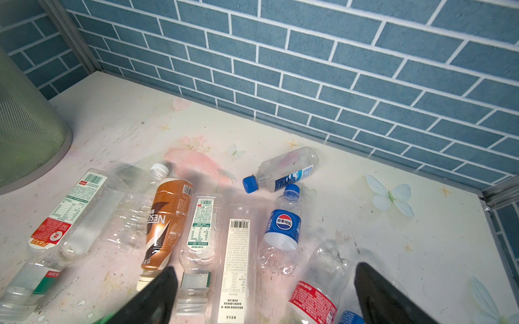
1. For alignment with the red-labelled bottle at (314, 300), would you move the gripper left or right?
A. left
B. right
B
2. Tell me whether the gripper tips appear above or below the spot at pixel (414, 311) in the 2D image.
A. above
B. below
A
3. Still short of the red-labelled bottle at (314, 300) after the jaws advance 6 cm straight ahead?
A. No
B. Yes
B
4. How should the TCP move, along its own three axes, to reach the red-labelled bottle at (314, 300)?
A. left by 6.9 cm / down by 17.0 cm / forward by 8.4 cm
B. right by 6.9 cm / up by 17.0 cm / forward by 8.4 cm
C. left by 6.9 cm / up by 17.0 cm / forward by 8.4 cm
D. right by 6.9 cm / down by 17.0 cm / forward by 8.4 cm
D
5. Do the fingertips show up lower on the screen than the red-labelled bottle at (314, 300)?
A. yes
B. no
B
